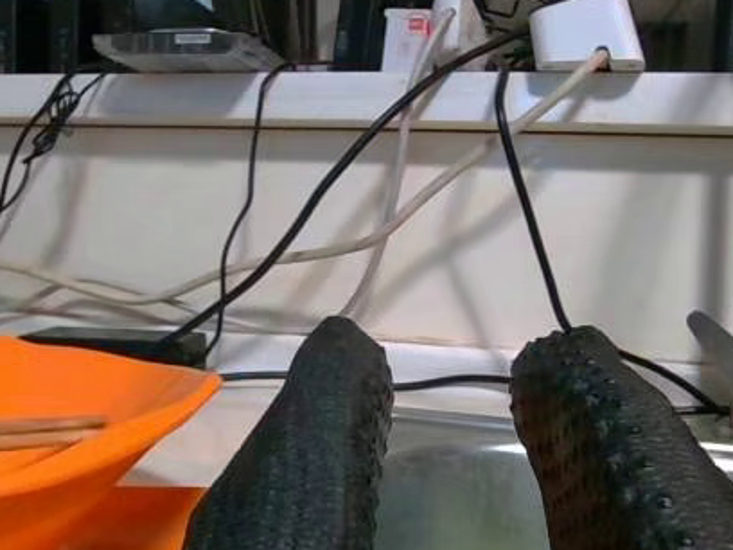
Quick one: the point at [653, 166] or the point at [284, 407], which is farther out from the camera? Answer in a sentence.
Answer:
The point at [653, 166] is more distant.
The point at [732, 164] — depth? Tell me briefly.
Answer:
Around 49.4 centimetres.
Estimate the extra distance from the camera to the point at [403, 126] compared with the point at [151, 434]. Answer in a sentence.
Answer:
My estimate is 30.6 centimetres.
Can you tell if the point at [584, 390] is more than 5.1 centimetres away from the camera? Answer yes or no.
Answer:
yes
